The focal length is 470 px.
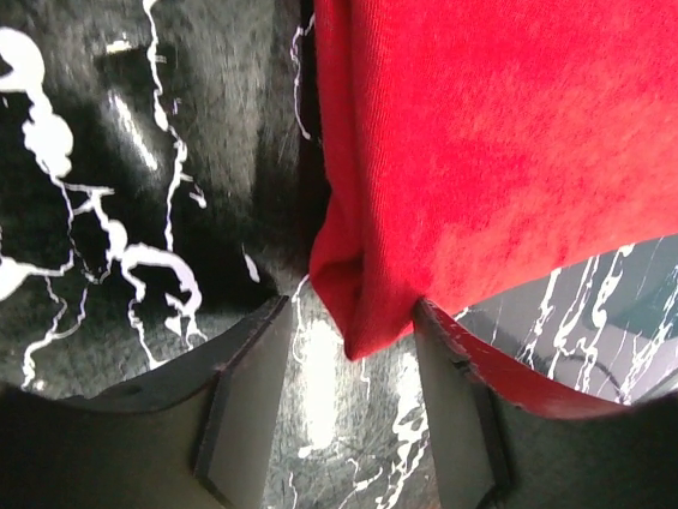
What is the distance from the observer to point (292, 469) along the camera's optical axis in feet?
0.64

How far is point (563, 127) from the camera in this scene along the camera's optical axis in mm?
164

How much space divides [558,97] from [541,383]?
0.373ft

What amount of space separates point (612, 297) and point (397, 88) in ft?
0.89

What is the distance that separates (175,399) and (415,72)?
0.10 meters

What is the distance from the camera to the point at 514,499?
0.06 m

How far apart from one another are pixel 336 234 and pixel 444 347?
50 millimetres

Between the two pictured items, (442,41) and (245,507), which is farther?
(442,41)

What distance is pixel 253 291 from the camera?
144 mm

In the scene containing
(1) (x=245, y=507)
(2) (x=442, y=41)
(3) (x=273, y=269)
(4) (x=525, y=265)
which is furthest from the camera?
(4) (x=525, y=265)

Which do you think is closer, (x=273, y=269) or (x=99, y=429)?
(x=99, y=429)

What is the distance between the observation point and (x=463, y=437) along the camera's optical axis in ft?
0.28

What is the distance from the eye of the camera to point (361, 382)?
19.6 centimetres

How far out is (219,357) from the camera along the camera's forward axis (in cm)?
9.5

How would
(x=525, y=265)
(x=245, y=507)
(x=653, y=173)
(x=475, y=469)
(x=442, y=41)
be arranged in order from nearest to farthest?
(x=475, y=469) → (x=245, y=507) → (x=442, y=41) → (x=525, y=265) → (x=653, y=173)

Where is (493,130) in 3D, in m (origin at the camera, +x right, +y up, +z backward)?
(0.049, 0.039, -0.146)

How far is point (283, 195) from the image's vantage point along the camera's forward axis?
136mm

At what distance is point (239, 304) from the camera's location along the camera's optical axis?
0.471 feet

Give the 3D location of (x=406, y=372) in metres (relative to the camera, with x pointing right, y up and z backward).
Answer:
(0.030, -0.053, -0.211)

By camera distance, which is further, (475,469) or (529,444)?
(475,469)

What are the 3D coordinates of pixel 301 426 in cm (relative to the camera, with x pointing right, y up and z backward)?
(-1.5, -6.8, -18.6)

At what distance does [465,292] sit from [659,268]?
0.874ft

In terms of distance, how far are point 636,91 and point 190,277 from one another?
18.0 centimetres
